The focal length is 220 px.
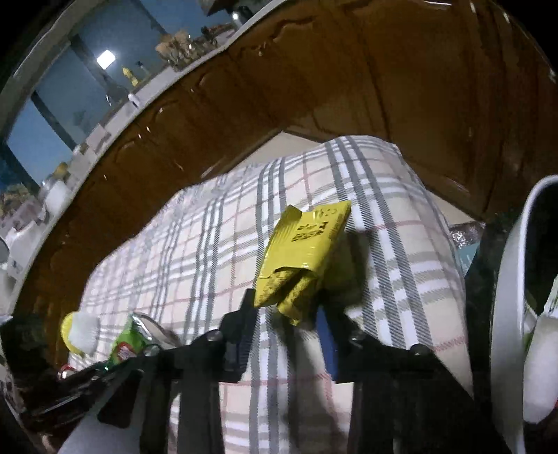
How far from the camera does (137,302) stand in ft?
0.711

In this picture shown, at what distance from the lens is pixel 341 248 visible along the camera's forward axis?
0.388 feet

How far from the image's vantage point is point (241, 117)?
1133mm

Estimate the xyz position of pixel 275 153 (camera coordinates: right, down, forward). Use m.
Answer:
(-0.038, -0.478, 1.149)

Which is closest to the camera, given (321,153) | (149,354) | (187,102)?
(149,354)

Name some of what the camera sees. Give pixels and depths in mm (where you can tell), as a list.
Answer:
- white bin [509,279]
- yellow wrapper [302,255]: 92 mm

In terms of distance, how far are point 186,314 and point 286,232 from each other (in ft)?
0.393

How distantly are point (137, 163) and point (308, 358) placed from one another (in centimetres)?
131.3

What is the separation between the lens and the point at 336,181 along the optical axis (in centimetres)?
14.7

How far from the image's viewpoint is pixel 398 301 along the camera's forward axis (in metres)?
0.086

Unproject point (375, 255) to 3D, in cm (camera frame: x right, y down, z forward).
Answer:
(4.8, 0.9, 10.5)

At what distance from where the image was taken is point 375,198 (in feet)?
0.411

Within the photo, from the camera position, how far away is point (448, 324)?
6.7 centimetres

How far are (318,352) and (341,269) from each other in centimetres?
4.5

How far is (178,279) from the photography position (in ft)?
0.631

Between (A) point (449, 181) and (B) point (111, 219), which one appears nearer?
(A) point (449, 181)

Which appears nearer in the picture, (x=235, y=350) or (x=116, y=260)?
(x=235, y=350)

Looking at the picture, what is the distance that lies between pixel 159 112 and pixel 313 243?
125.0cm
